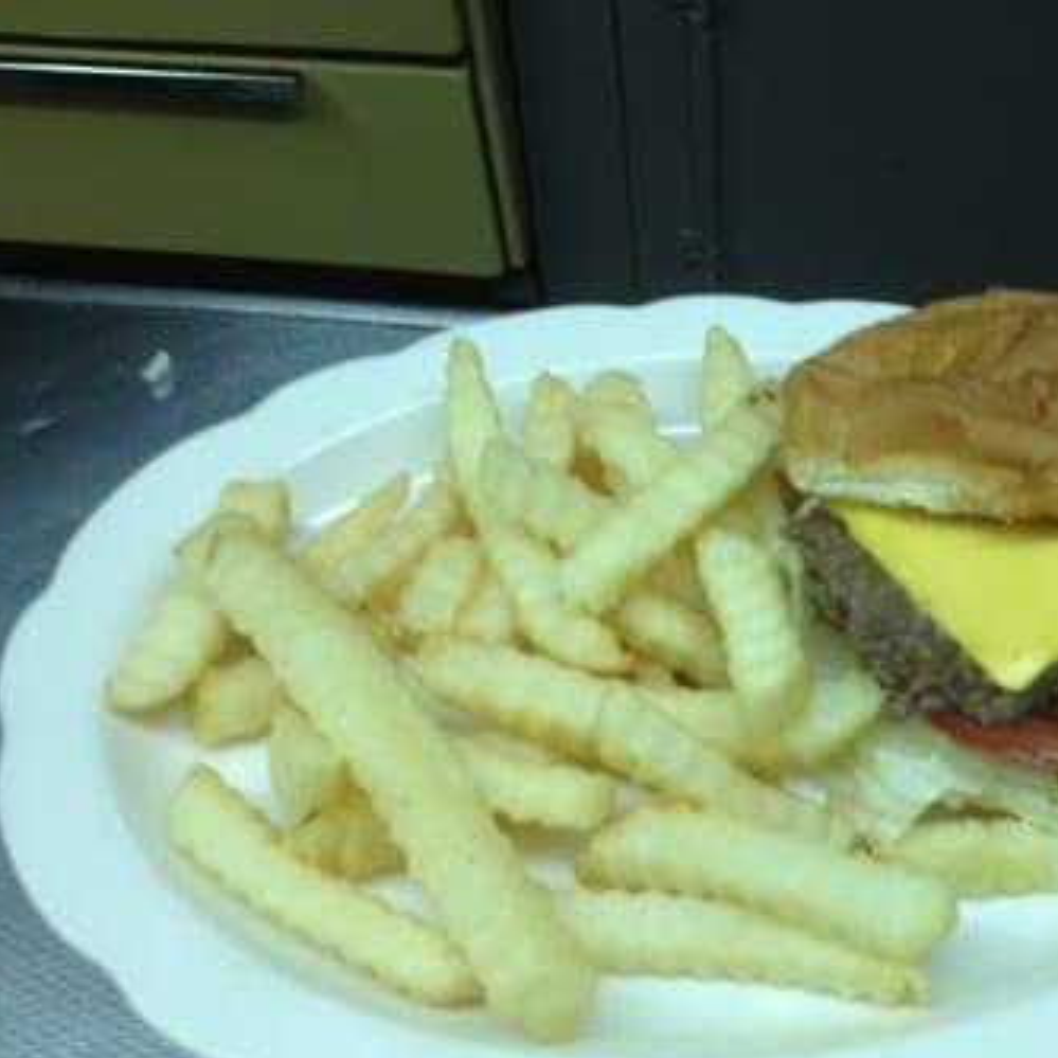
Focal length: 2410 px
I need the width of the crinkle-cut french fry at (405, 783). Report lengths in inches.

Best guess: 0.7 in.

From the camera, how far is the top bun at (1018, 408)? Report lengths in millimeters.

Somewhere near 529 mm.

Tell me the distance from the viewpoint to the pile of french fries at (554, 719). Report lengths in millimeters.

About 489 mm.

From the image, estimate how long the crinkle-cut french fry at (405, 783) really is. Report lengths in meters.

Somewhere around 0.117 m.

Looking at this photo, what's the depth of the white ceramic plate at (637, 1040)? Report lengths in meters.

About 0.477 m from the camera.

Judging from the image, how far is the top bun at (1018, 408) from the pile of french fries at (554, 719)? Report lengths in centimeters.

Roughly 12.5 cm.

